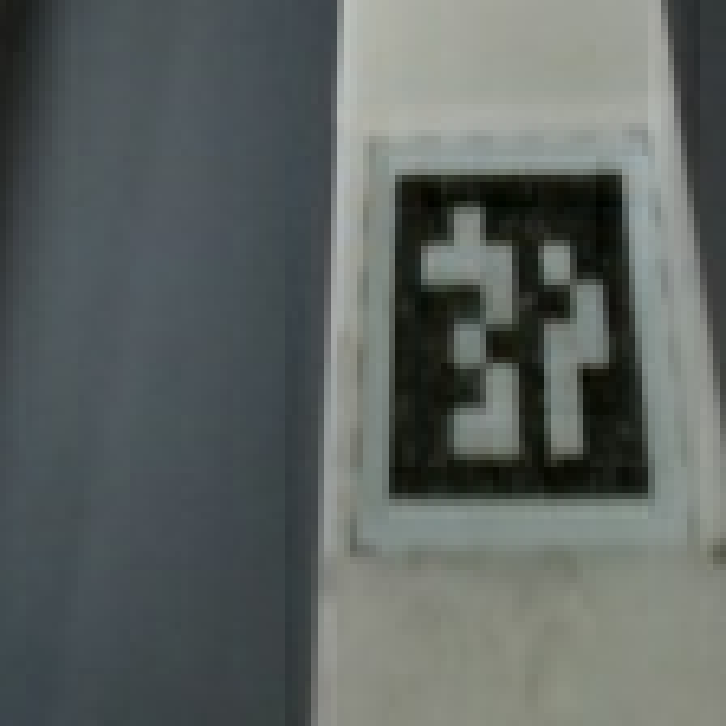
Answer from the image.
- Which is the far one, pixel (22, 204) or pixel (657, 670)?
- pixel (22, 204)
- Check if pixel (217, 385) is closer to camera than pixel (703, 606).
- no
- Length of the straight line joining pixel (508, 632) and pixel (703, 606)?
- 1.4 cm
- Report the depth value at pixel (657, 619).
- 6.9 cm
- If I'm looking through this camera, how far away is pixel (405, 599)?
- 7.1 cm
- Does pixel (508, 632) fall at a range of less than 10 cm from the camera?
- yes
